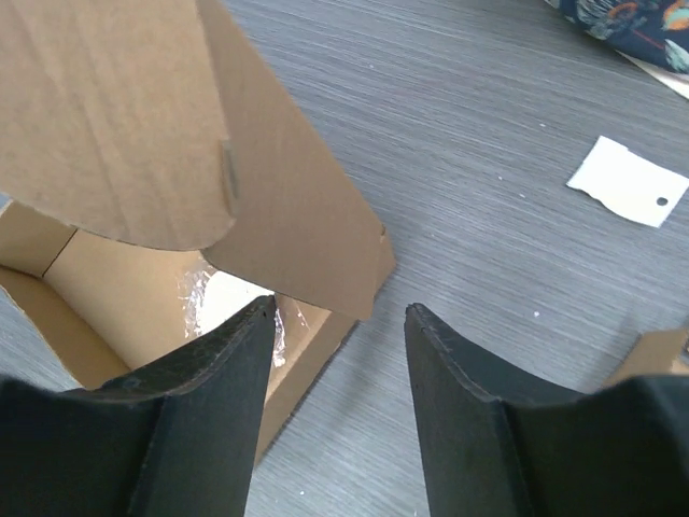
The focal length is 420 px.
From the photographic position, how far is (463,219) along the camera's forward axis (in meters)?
0.321

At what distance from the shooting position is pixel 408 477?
0.911 ft

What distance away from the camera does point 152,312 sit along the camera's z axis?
0.337 m

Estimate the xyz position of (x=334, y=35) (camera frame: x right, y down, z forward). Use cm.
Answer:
(-1.1, -20.6, 38.8)

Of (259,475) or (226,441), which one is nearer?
(226,441)

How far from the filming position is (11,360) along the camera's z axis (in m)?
0.345

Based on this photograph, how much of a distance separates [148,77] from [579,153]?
0.329m

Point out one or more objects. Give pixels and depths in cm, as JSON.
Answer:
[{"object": "white paper tag", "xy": [627, 183], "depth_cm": 30.4}]

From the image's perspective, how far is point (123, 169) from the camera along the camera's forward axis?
0.080 m

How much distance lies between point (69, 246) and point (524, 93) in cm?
41.0

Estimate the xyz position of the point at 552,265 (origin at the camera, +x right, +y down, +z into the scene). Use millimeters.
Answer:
(149, 5, 302)

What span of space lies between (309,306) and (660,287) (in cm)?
24.5

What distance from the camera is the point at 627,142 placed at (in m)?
0.319

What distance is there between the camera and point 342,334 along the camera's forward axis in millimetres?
302

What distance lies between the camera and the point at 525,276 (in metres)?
0.302

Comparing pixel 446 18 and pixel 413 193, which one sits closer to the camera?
pixel 413 193

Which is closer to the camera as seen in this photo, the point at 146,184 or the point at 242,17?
the point at 146,184

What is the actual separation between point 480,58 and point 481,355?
0.337 metres
